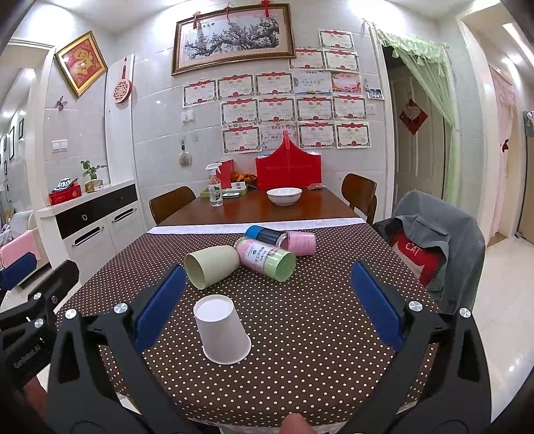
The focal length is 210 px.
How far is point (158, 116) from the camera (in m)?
1.377
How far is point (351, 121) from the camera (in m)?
1.345
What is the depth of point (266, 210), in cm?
90.0
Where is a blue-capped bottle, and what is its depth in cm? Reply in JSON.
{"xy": [264, 234], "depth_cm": 49.9}
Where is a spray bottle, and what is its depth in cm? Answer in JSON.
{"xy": [215, 187], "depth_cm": 100.1}
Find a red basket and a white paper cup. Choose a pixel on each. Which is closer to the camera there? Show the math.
Red basket: at (289, 170), depth ≈ 126.1 cm
White paper cup: at (223, 331), depth ≈ 21.0 cm
Depths: 21.0 < 126.1
Closer to the camera: white paper cup
